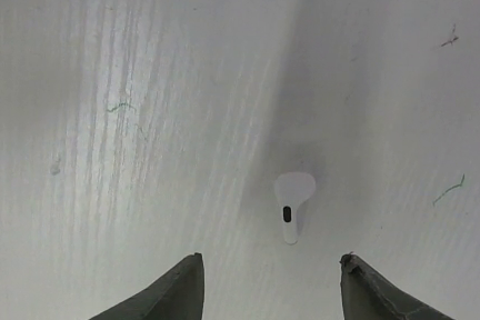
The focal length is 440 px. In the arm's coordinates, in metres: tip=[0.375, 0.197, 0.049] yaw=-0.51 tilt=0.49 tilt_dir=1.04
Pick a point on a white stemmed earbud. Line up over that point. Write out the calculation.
White stemmed earbud: pixel (291, 206)
Spot straight below the gripper: (271, 218)
Gap right in the image ≈ 0.008 m
Gap up in the image ≈ 0.008 m
Image right, in the arm's axes = (cos(yaw), sin(yaw)) = (cos(-0.51), sin(-0.51)) = (0.873, -0.488)
Image up, in the arm's axes = (-sin(yaw), cos(yaw)) = (0.488, 0.873)
Move = gap right × image right + gap up × image up = 0.008 × (0.873, -0.488) + 0.008 × (0.488, 0.873) = (0.011, 0.003) m
Target = tip + move = (0.375, 0.197) + (0.011, 0.003) = (0.386, 0.200) m
Distance to move = √(0.011² + 0.003²) = 0.011 m
Already lined up (within 0.02 m)? 0.011 < 0.02, so yes
